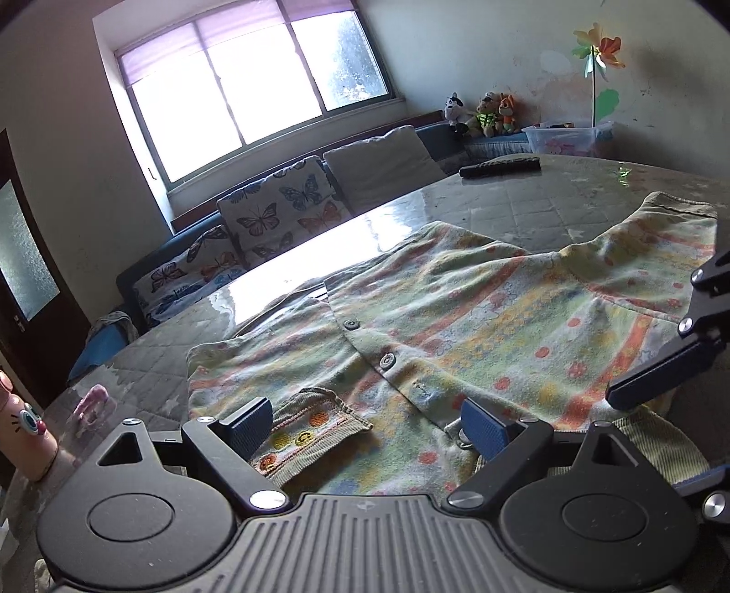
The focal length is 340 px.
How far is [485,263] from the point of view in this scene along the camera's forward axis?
0.292m

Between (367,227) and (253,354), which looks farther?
(367,227)

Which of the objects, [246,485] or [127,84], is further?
[127,84]

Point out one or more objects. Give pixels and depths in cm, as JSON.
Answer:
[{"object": "worktop", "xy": [524, 206], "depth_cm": 39.5}]

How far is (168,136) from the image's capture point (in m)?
2.011

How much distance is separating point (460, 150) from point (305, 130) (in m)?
1.212

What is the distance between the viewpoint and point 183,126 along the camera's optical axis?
203.6 centimetres

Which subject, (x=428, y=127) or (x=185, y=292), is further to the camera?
(x=428, y=127)

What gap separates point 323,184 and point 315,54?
1611 millimetres

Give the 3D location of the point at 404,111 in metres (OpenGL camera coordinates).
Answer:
(0.315, 1.848, -2.579)

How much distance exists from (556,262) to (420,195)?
0.407m

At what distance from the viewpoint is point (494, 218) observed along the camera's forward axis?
1.291 feet

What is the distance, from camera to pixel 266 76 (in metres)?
2.143

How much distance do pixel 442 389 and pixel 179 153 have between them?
9.161 ft

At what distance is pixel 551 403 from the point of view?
152 millimetres

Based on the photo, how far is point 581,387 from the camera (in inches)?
6.01

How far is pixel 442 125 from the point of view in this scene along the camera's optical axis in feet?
6.358

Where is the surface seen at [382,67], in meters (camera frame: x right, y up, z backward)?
(0.127, 2.261, -2.420)
